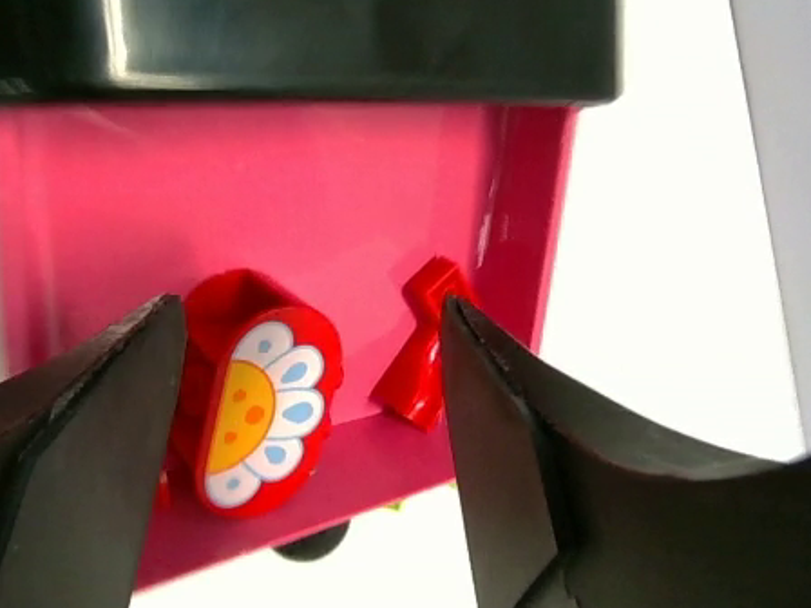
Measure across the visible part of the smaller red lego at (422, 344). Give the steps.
Real span ~ 5.8 cm
Opposite edges: (401, 419), (448, 259)
Span in the image = sqrt((448 - 401)**2 + (419 - 259)**2) = 167 px
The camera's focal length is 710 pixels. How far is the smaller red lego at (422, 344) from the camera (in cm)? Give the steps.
Distance from the camera = focal length * real span / span in the image = 710 * 5.8 / 167 = 24.7 cm
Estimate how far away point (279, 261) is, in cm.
21.0
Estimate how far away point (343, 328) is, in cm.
23.3
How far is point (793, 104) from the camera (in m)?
0.552
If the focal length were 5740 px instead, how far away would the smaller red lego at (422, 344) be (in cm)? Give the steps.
Distance from the camera = focal length * real span / span in the image = 5740 * 5.8 / 167 = 199.4 cm
